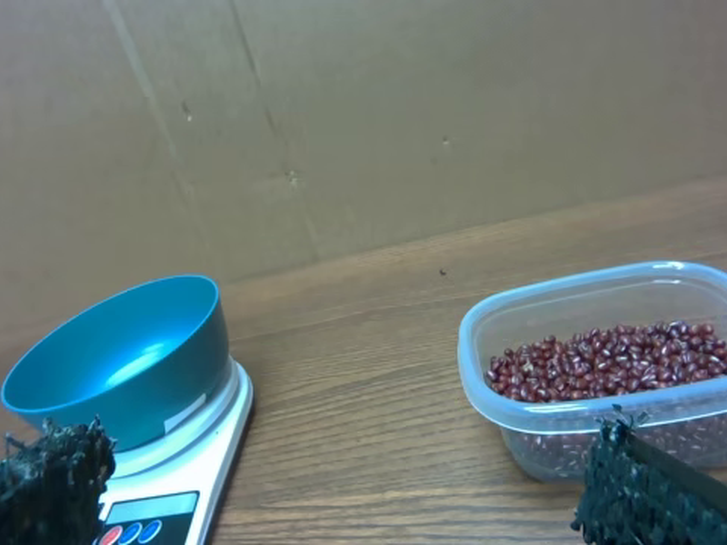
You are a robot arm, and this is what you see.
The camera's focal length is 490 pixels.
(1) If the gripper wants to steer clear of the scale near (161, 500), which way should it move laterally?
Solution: right
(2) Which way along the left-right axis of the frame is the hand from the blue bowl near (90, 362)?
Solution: right
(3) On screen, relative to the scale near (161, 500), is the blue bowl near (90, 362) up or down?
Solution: up
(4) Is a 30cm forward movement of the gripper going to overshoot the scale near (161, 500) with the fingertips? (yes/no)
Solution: yes
